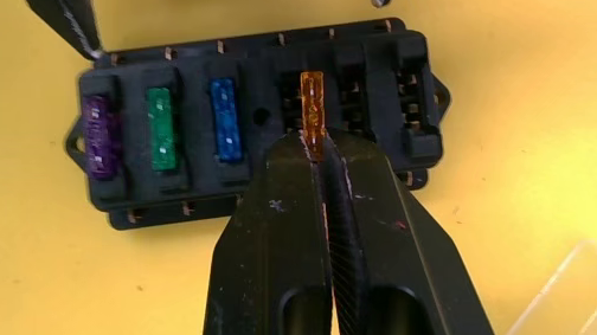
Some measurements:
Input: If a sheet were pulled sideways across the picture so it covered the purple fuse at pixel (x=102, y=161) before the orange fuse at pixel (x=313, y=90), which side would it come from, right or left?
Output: Left.
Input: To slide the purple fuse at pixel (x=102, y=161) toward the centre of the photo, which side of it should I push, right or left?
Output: Left.
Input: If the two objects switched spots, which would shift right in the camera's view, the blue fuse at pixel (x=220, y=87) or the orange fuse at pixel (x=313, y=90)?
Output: The blue fuse.
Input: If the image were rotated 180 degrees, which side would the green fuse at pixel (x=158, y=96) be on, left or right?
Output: Right.
